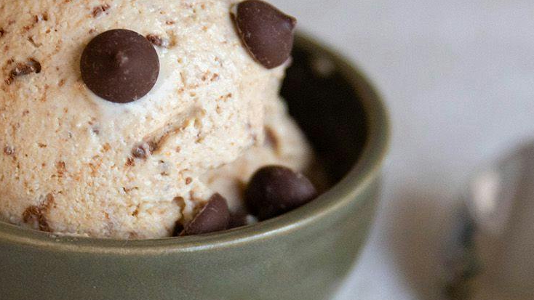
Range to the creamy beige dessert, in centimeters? Around 24.5 centimetres.
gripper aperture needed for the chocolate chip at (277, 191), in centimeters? Around 1.1 centimetres.
